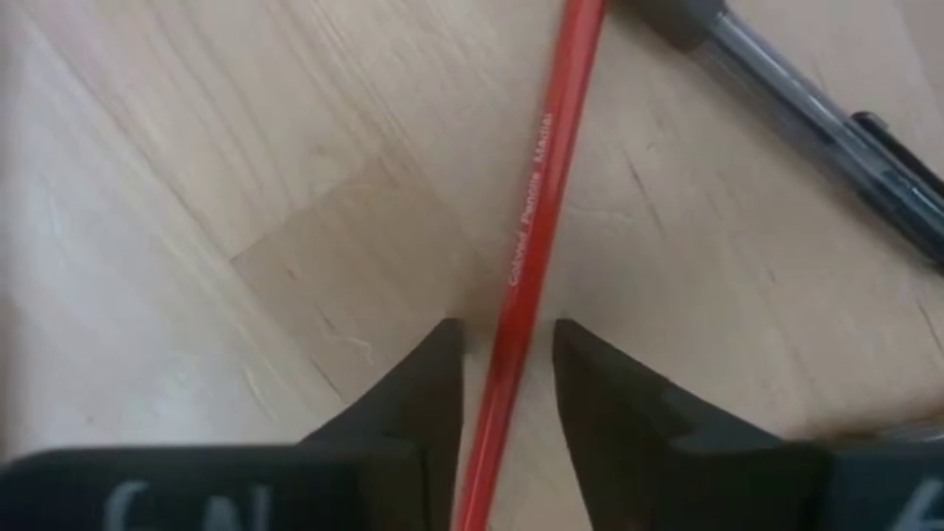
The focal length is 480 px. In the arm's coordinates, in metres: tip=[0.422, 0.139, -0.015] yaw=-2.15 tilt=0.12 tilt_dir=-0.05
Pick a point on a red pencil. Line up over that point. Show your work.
Red pencil: at (553, 162)
Spot straight below the gripper: (518, 345)
Gap right in the image ≈ 0.006 m
Gap up in the image ≈ 0.041 m
Image right, in the arm's axes = (cos(yaw), sin(yaw)) = (cos(-2.15), sin(-2.15)) = (-0.547, -0.837)
Image up, in the arm's axes = (-sin(yaw), cos(yaw)) = (0.837, -0.547)
Move = gap right · image right + gap up · image up = 0.006 · (-0.547, -0.837) + 0.041 · (0.837, -0.547) = (0.031, -0.027) m
Goal = tip + move = (0.422, 0.139) + (0.031, -0.027) = (0.453, 0.112) m
Distance to move = √(0.031² + (-0.027)²) = 0.041 m
Lined up already (within 0.02 m)? 0.041 ≥ 0.02, so no
